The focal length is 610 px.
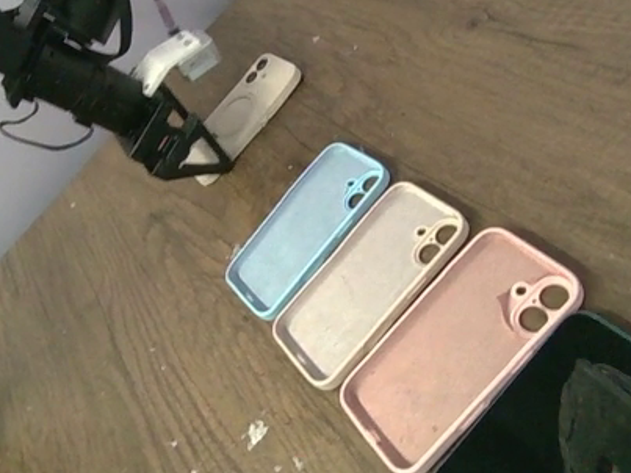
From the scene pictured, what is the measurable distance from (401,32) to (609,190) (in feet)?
0.852

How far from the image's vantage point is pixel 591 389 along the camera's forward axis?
0.297 feet

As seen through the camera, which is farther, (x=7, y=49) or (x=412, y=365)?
(x=7, y=49)

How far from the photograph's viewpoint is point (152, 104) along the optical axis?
0.539 meters

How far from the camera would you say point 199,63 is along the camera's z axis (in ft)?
1.814

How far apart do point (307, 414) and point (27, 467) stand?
30.4 cm

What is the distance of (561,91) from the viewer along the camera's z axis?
0.433m

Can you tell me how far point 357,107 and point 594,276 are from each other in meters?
0.256

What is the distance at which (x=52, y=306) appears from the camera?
2.172 ft

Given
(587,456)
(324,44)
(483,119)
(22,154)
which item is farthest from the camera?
(22,154)

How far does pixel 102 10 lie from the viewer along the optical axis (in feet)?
1.576

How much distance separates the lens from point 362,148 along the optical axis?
0.516 meters

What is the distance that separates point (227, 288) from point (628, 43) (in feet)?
1.160

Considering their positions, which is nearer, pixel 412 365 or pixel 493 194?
pixel 412 365

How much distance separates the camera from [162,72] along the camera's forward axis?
536mm

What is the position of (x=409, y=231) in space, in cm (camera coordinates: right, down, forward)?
(6.6, -0.5, 44.4)

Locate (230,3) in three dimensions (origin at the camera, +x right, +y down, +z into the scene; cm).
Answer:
(-11.1, -30.8, 77.9)

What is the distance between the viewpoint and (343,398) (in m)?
0.398

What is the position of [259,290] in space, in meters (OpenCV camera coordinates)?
(-0.046, 0.042, 0.495)

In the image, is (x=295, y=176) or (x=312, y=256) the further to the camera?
(x=295, y=176)

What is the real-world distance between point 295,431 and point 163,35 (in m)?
0.609

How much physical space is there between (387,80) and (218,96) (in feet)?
0.749

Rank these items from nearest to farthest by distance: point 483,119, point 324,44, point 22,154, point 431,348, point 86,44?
point 431,348
point 483,119
point 86,44
point 324,44
point 22,154
